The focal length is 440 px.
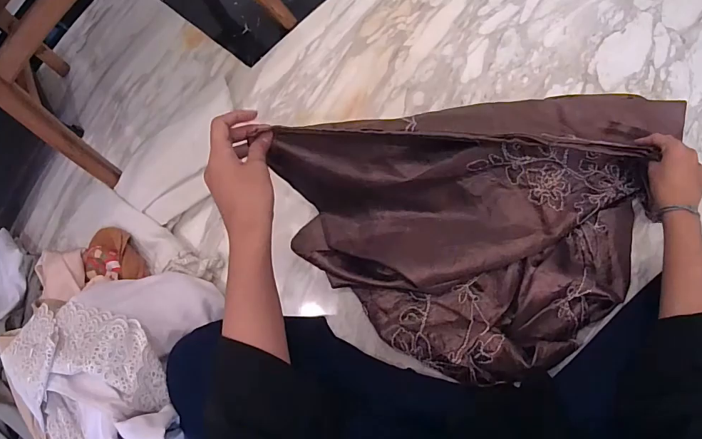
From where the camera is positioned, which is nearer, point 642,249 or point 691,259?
point 691,259

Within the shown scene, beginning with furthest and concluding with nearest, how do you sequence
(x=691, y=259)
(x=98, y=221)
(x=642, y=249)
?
(x=98, y=221) > (x=642, y=249) > (x=691, y=259)

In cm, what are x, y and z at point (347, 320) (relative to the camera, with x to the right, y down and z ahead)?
(-0.6, 13.7, 58.5)

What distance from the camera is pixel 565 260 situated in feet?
1.663

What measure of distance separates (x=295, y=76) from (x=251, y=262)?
0.391 metres

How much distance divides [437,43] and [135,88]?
0.570m

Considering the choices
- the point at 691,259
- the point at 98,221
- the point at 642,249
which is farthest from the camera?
the point at 98,221

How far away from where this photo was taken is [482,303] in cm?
55.0

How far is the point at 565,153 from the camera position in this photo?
0.513 m

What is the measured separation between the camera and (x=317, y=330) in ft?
1.576

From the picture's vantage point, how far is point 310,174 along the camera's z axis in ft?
1.732

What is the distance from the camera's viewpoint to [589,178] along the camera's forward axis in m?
0.533

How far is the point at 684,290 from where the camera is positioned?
0.343 m

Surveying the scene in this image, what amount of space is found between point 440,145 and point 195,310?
378mm

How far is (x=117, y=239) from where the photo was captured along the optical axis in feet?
2.026

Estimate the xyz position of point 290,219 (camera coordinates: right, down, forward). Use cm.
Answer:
(-8.8, -0.1, 63.3)

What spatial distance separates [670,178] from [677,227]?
0.235ft

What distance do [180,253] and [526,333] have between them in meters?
0.508

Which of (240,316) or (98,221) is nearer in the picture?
(240,316)

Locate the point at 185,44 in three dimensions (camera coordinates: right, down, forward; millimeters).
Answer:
(-329, -343, 763)

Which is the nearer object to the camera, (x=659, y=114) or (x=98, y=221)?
(x=659, y=114)

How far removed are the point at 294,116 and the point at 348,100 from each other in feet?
0.282

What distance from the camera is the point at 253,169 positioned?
419 mm
